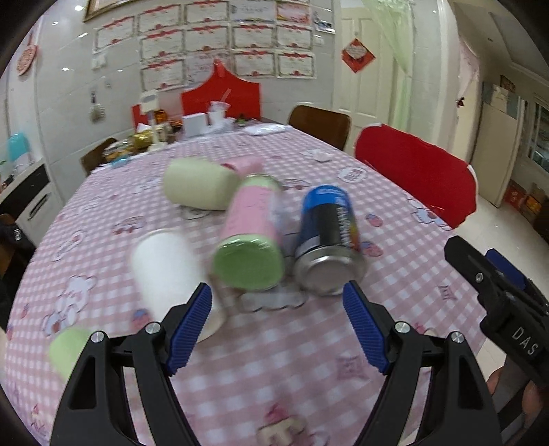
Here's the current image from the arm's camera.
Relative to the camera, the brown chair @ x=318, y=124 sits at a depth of 32 in.
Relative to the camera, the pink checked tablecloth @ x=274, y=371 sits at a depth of 6 in.
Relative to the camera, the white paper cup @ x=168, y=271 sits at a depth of 6 in.
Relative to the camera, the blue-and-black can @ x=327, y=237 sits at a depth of 7 in.
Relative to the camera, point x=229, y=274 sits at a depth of 7 in.
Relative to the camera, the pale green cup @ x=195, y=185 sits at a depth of 11 in.
